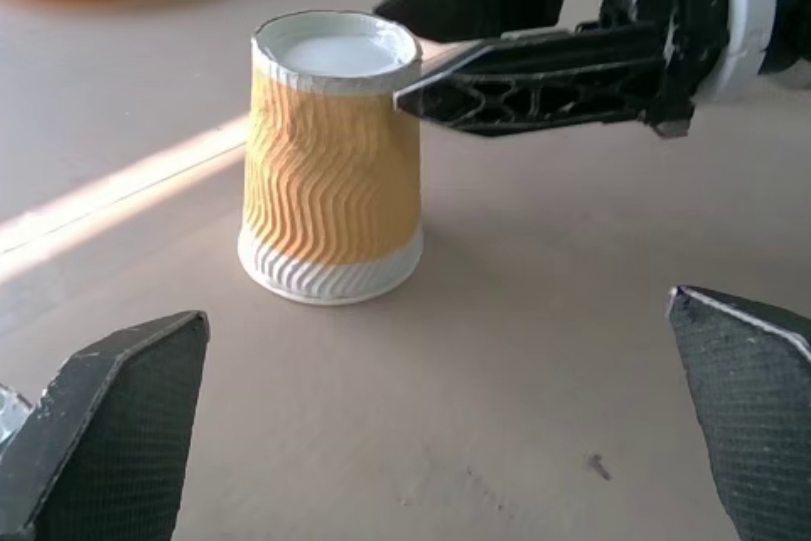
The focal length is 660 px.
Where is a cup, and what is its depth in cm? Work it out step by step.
Location: (332, 164)
Edge pixels: (330, 12), (330, 304)
Apparent size = 304 - 12 = 292 px
Physical size: about 10.6 cm
Distance = focal length * physical size / apparent size = 660 * 10.6 / 292 = 24.0 cm
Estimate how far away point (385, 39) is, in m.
0.227
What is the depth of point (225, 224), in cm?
28.9
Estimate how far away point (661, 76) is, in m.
0.208
